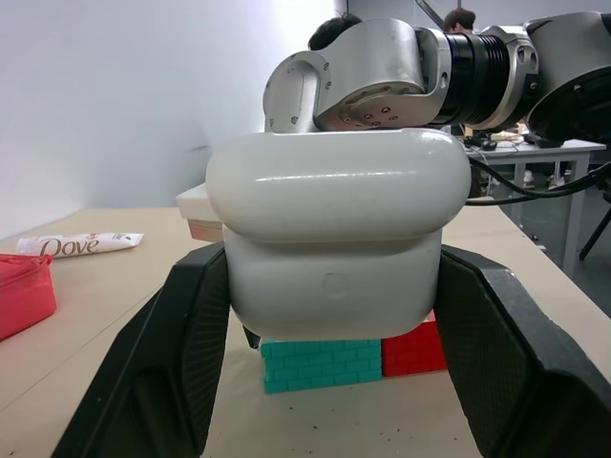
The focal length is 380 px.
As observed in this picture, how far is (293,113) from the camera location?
8.49 inches

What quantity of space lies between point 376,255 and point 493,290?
0.076 ft

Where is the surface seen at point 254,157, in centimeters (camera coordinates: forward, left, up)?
(7.7, 0.9, 1.5)

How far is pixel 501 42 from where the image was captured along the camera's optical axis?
0.730 feet

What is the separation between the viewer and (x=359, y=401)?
0.781 ft

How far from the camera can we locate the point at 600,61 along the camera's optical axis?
0.205 m

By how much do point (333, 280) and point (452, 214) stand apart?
0.028 metres

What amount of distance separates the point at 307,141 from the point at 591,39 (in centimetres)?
23.0

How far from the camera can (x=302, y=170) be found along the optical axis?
74 millimetres

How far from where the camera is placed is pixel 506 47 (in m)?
0.221

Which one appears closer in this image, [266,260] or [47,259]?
[266,260]

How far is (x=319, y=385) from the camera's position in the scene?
0.250 m

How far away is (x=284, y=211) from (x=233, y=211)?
0.011 m

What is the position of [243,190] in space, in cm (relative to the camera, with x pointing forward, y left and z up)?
(7.5, 1.1, 0.8)

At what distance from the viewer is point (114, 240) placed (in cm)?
57.3

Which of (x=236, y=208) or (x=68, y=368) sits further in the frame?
(x=68, y=368)

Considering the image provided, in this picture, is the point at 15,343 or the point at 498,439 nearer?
the point at 498,439

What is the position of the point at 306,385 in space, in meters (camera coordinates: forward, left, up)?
(0.249, -0.005, -0.103)

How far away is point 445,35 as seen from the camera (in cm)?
21.1

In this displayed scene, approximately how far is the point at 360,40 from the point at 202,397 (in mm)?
191

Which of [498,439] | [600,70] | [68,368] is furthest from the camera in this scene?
[68,368]

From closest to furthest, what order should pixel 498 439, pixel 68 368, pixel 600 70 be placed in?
1. pixel 498 439
2. pixel 600 70
3. pixel 68 368
